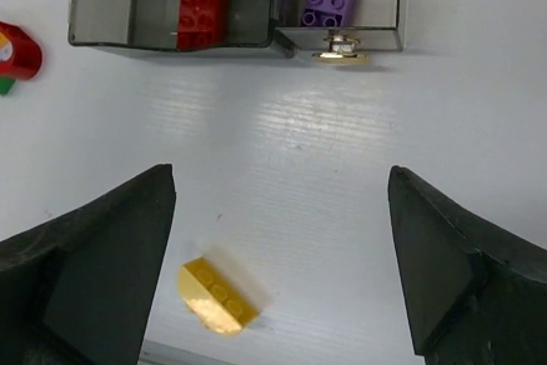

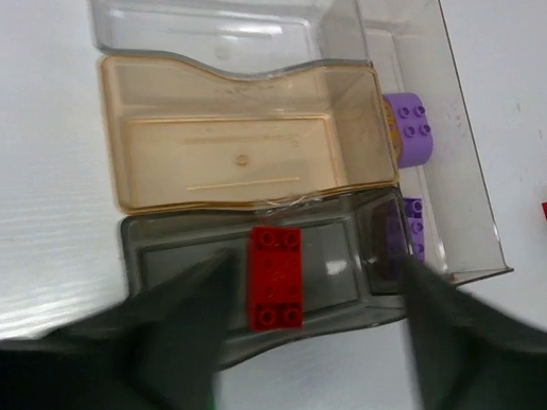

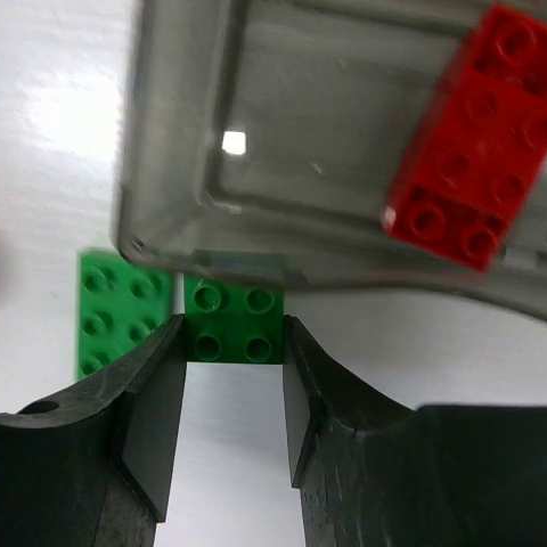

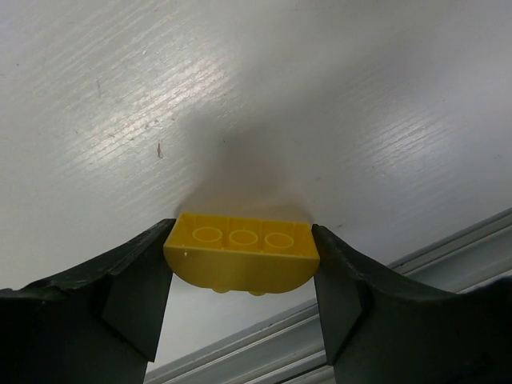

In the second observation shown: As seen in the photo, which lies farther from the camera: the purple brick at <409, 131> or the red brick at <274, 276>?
The purple brick
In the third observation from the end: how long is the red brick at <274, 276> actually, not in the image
~63 mm
